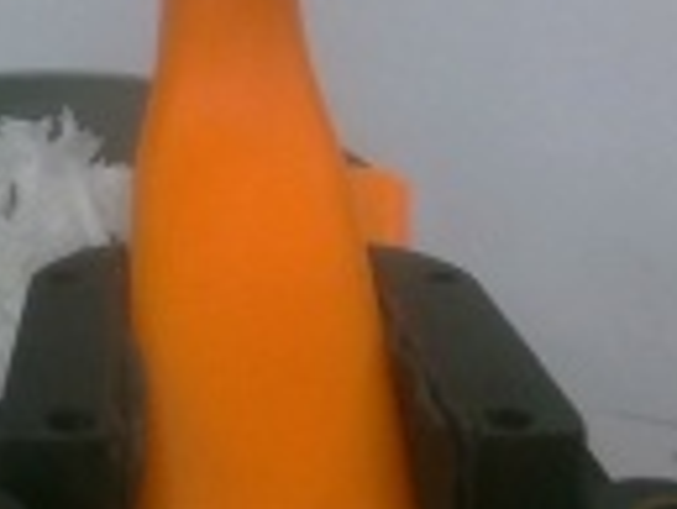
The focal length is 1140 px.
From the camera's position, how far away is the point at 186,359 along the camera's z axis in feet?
0.299

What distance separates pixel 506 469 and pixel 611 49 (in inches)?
7.72

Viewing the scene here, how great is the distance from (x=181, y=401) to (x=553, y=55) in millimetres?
189

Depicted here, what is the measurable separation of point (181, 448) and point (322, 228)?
1.14 inches

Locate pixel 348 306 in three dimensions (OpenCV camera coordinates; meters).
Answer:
(0.001, 0.004, 0.097)

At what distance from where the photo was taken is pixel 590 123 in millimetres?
245

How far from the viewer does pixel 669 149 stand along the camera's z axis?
0.239 m

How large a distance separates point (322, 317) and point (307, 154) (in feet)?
0.092

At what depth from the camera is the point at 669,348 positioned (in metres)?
0.207

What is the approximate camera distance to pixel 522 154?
240 mm

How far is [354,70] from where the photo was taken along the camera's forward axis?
0.259m

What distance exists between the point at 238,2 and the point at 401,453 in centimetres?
7.4

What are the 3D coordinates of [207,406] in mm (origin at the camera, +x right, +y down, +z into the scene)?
(-10, 12, 88)

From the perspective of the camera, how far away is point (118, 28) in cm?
27.3

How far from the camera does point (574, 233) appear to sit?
0.739ft

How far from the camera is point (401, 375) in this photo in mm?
91

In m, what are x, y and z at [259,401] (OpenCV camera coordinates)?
(-0.006, 0.011, 0.088)
